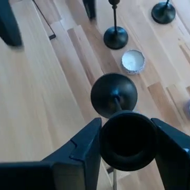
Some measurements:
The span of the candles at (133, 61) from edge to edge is 6.1 cm.
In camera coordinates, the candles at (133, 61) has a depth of 44.2 cm.
